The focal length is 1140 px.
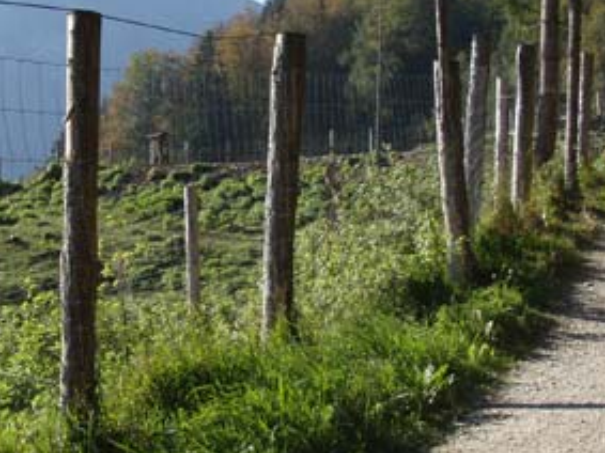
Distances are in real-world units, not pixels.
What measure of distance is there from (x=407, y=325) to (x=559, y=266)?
4.08 metres

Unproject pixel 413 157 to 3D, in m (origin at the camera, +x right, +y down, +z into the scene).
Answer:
(1.59, -1.01, 16.59)

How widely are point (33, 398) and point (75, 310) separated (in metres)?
2.07

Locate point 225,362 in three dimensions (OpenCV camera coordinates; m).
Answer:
(-0.45, 0.79, 6.66)

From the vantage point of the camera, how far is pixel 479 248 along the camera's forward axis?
1102 centimetres

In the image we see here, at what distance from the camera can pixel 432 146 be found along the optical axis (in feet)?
56.6

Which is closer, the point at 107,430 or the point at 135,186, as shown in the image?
the point at 107,430

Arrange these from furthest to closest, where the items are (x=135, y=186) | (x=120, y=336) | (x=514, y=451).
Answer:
1. (x=135, y=186)
2. (x=120, y=336)
3. (x=514, y=451)

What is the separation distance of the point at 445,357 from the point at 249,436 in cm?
248

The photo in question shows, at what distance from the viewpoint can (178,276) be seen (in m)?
19.9

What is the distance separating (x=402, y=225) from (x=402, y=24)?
60644mm

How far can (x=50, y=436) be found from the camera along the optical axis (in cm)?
542

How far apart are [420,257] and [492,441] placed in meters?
3.76

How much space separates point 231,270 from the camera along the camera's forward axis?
20.6 meters

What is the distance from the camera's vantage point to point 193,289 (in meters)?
9.72

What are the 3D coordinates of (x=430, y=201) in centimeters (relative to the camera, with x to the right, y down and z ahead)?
(140, -28, 1271)

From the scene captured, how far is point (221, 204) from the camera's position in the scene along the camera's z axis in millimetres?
31776

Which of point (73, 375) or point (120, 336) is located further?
point (120, 336)

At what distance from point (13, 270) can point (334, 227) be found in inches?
547

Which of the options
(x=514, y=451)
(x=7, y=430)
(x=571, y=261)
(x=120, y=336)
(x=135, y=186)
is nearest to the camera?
(x=7, y=430)

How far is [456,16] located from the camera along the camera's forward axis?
74.5m

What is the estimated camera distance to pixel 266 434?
5677 mm

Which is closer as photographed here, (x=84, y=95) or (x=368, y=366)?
(x=84, y=95)
